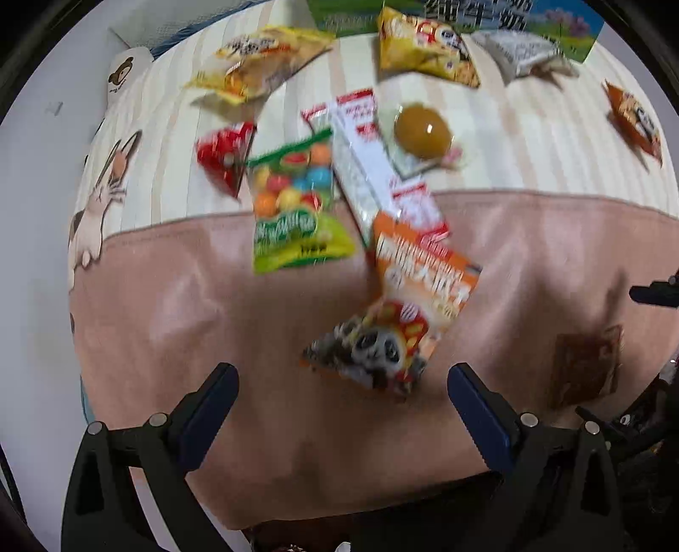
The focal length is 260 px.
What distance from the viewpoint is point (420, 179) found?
0.139 metres

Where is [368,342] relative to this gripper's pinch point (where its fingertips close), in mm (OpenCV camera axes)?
(15, -4, 15)

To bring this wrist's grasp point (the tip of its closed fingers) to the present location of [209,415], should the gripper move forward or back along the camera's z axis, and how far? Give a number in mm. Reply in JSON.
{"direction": "back", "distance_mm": 57}

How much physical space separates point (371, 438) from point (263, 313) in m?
0.104

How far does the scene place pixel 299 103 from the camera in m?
0.151

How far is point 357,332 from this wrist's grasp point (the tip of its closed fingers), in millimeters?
21

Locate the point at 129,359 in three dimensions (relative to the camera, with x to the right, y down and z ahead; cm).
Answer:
(-19.2, 6.5, 17.0)

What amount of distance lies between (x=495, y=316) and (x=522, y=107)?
0.518ft

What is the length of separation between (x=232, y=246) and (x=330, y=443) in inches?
5.64

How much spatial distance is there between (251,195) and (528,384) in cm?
22.3

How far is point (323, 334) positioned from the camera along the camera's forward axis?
150 millimetres

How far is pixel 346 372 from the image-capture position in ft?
0.483

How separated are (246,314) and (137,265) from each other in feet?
0.394

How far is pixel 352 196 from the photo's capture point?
146 millimetres

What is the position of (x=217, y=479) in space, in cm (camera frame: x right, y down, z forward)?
(-10.6, 16.2, 15.7)

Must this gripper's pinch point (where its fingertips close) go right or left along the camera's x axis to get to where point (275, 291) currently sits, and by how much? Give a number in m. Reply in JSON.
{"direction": "left", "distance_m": 0.041}

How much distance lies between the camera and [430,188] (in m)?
0.138

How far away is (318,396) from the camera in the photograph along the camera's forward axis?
0.149 m

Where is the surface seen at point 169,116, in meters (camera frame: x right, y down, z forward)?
(-0.165, -0.163, 0.167)

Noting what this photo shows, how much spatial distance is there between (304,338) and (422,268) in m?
0.080

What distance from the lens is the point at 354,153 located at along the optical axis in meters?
0.145

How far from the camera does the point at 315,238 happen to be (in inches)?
5.89
